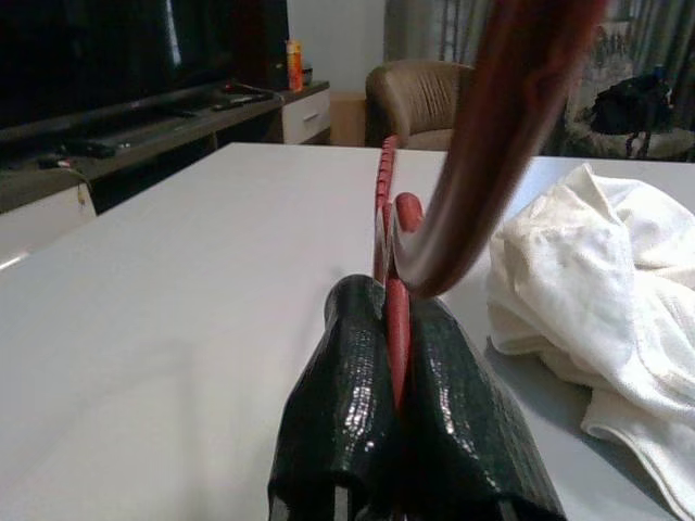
<question>How far from the camera would you say point (212, 409) is?</question>
<answer>0.268 meters</answer>
<question>Camera distance of point (470, 229)?</question>
<answer>0.060 meters</answer>
<question>Depth to point (634, 383), please.</question>
<answer>0.199 meters</answer>
<question>Is the distance from the camera to point (30, 198) greater than the distance to point (190, 429)?</question>
<answer>Yes</answer>
